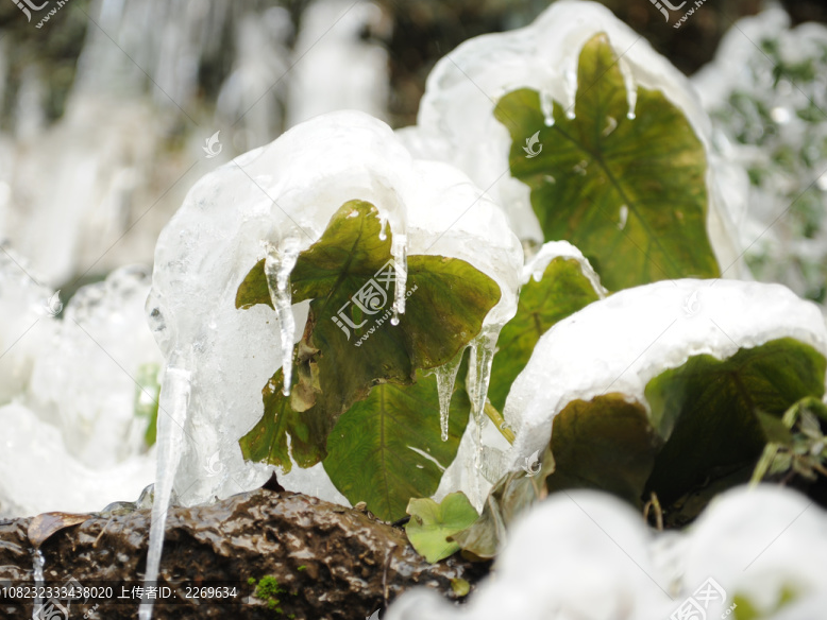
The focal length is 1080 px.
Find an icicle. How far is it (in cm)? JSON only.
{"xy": [480, 393], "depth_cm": 48.2}
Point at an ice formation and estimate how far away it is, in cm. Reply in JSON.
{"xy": [556, 79], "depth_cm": 60.8}
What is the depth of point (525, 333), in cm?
53.5
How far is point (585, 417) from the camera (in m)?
0.415
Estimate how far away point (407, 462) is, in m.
0.509
